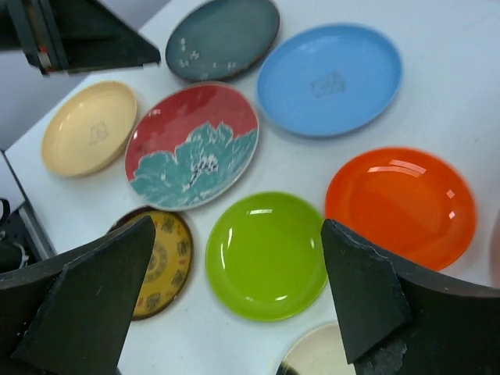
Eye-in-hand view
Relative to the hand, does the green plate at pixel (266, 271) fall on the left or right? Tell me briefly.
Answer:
Going by the photo, right.
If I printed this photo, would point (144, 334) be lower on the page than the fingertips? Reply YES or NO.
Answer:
YES.
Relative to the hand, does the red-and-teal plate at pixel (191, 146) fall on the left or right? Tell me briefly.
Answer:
Going by the photo, left.
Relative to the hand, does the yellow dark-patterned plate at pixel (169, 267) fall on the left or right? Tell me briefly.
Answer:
Going by the photo, left.
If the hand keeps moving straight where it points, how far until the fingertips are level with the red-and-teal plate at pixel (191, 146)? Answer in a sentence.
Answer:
I'd say 26.4 centimetres.
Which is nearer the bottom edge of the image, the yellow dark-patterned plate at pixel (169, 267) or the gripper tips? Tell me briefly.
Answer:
The yellow dark-patterned plate at pixel (169, 267) is nearer the bottom of the image than the gripper tips.
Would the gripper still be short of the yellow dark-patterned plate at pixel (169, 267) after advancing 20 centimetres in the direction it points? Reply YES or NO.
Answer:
NO.
